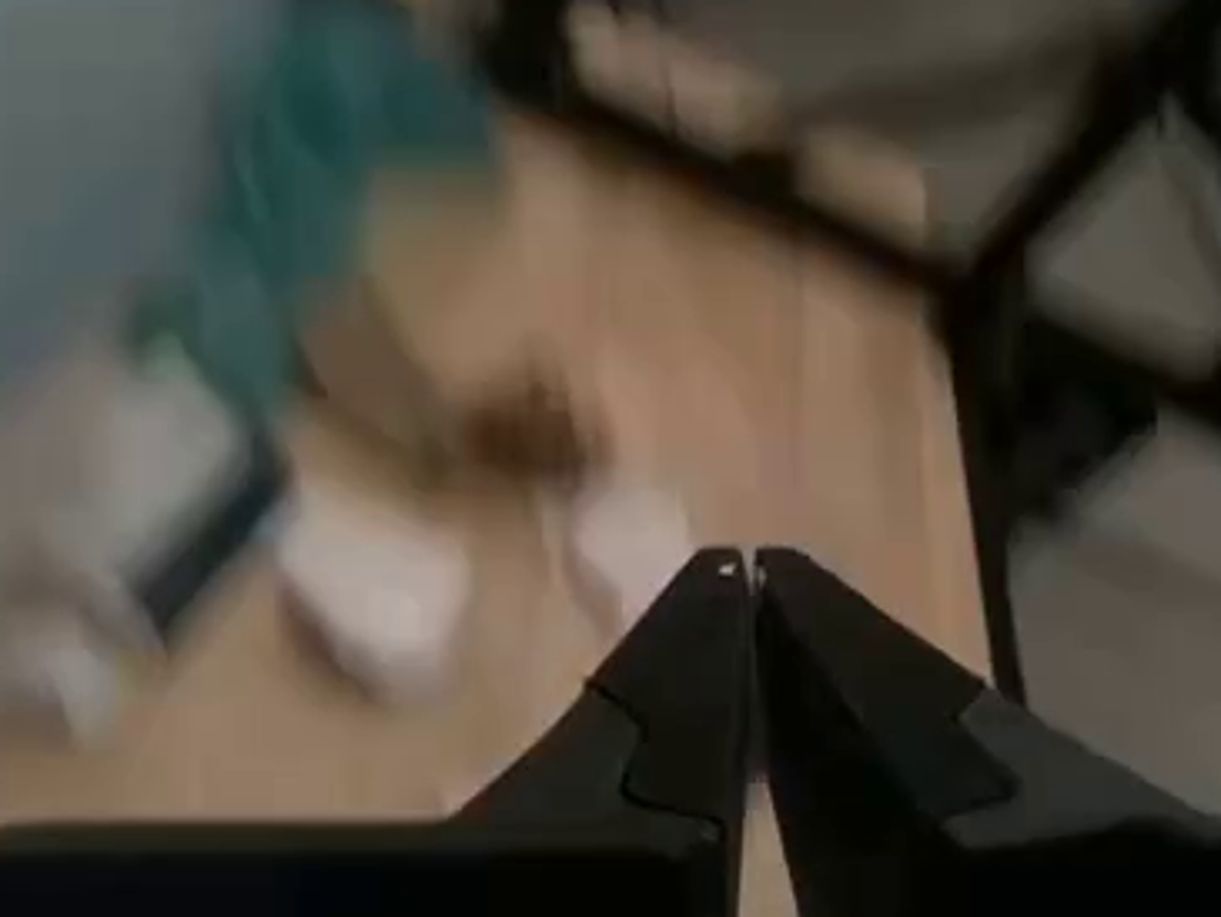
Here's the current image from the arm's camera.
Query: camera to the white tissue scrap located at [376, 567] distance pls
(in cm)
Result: Around 43.2 centimetres.
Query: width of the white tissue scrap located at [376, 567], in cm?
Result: 7.2 centimetres, roughly.
